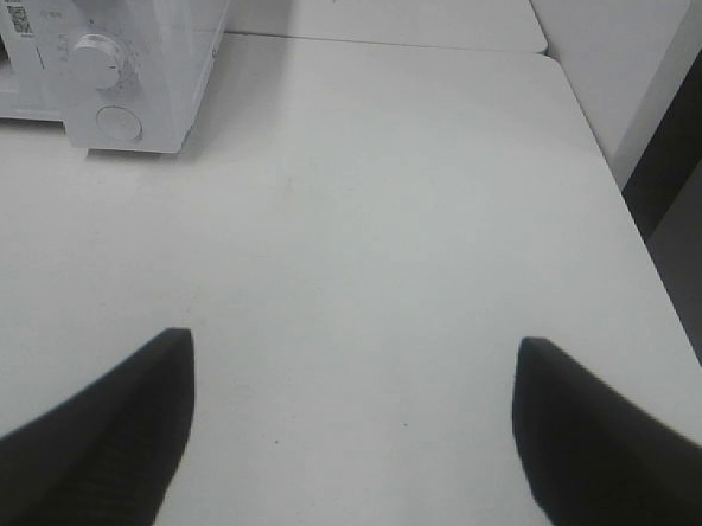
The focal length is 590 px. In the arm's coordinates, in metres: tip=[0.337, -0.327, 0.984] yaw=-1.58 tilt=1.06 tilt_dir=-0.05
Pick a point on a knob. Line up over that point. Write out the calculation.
Knob: pixel (96, 61)
Going straight down, the gripper lands: below the image
Gap right in the image ≈ -0.175 m
Gap up in the image ≈ 0.319 m
Image right, in the arm's axes = (cos(yaw), sin(yaw)) = (cos(-1.58), sin(-1.58)) = (-0.009, -1.000)
Image up, in the arm's axes = (-sin(yaw), cos(yaw)) = (1.000, -0.009)
Move = gap right × image right + gap up × image up = -0.175 × (-0.009, -1.000) + 0.319 × (1.000, -0.009) = (0.321, 0.172) m
New position = tip + move = (0.337, -0.327) + (0.321, 0.172) = (0.658, -0.155) m
Length of the move = √(0.321² + 0.172²) = 0.364 m
Lined up already (within 0.02 m)? 0.364 ≥ 0.02, so no
